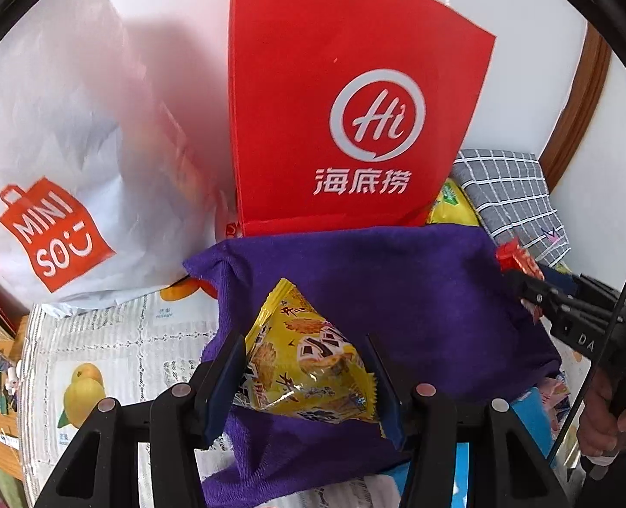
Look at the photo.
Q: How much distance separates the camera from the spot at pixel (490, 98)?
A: About 0.301 m.
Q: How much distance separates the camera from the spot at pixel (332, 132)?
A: About 0.189 m.
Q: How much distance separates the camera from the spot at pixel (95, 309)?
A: About 0.198 m.
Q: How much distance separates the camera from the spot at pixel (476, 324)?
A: About 0.242 m.
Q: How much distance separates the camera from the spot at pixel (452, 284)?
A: About 0.276 m.
